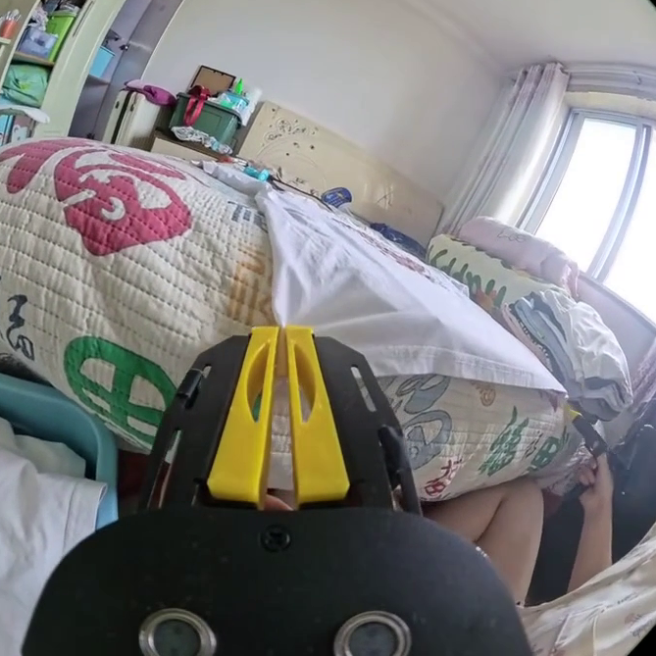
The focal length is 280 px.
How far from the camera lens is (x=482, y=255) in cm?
275.6

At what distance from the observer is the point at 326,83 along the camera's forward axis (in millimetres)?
3607

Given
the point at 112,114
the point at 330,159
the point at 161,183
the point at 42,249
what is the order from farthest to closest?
the point at 330,159
the point at 112,114
the point at 161,183
the point at 42,249

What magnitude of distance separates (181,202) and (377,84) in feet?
17.702

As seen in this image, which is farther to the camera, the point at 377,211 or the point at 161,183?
the point at 377,211

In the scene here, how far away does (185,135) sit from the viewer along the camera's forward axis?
9.127 feet

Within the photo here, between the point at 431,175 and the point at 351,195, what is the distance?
5.854 feet

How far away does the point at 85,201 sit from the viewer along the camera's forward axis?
0.284 m

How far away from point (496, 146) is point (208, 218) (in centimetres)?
561.9

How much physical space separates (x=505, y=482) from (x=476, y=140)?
241.01 inches

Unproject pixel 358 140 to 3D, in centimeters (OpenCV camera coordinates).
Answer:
(64.2, -324.5, 421.1)

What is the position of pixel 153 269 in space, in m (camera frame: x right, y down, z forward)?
(-0.250, -0.086, 0.342)

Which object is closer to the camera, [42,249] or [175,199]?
[42,249]

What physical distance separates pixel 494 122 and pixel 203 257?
6.368 m

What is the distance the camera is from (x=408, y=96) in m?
3.940

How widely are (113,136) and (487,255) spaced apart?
519.7cm

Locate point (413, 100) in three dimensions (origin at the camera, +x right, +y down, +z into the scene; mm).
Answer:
(1753, -4114, 3987)

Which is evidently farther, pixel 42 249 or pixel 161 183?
pixel 161 183

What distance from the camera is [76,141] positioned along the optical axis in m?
0.315

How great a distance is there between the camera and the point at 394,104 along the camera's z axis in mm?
3985

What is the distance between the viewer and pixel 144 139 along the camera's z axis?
9.563 feet

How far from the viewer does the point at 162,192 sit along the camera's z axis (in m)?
0.385

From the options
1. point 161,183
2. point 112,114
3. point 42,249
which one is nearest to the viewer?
point 42,249
